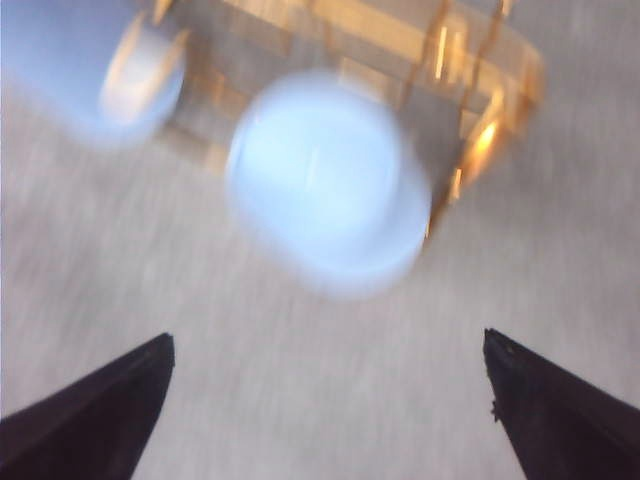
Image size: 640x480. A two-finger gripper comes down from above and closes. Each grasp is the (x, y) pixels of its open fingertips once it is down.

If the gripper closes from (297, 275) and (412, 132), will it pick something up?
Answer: Yes

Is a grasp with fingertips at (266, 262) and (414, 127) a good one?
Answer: Yes

